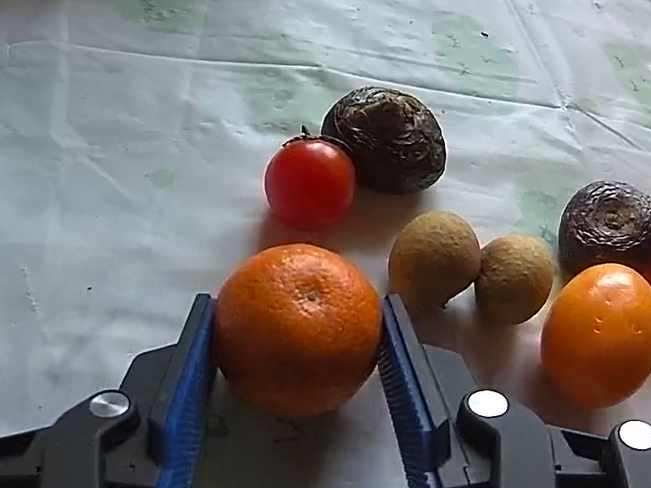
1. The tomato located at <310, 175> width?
approx. 2.6 centimeters
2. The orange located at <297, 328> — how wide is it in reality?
approx. 3.6 centimeters
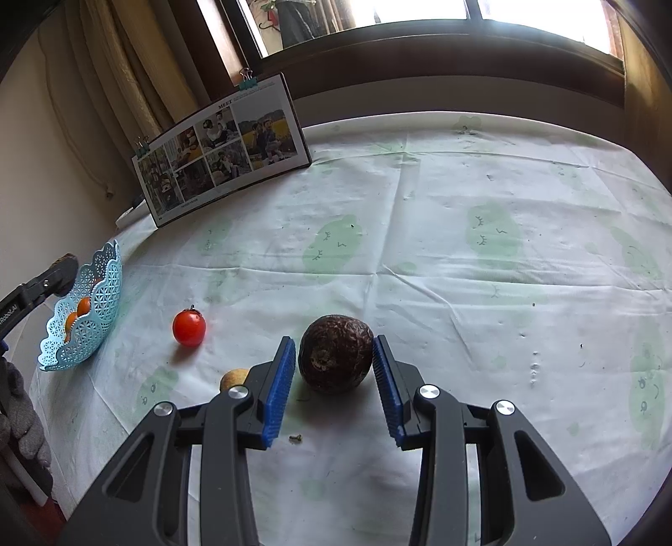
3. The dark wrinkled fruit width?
approx. 3.3 centimeters
